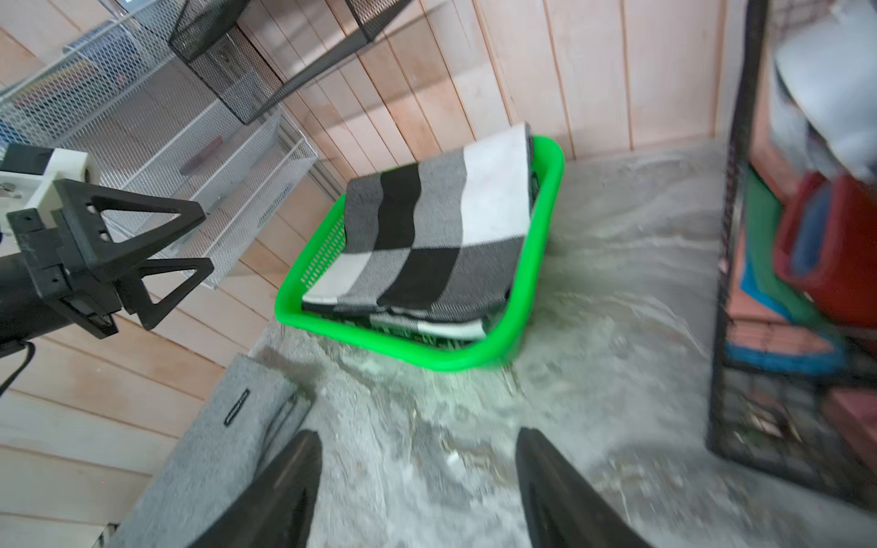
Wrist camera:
fingertips to the bright green basket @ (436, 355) along approach axis (inches) = 5.2
the plain grey cloth @ (229, 444) distance from lens (inches) = 15.9
lateral correction for the plain grey cloth @ (229, 444) (inches) = left by 10.1
TCP lateral offset to the bright green basket (inches) = right by 0.4
